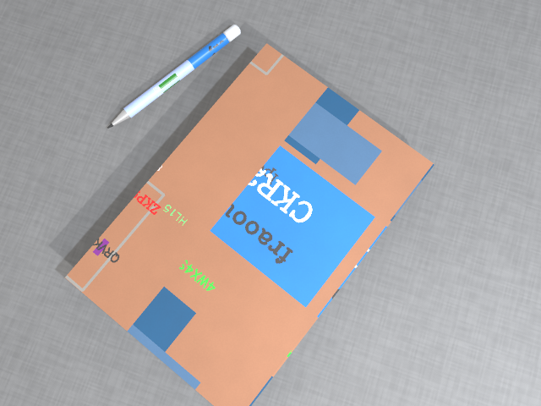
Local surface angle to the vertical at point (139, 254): 90 deg
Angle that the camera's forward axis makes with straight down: 12 deg
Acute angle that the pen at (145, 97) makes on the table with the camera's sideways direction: 40 deg
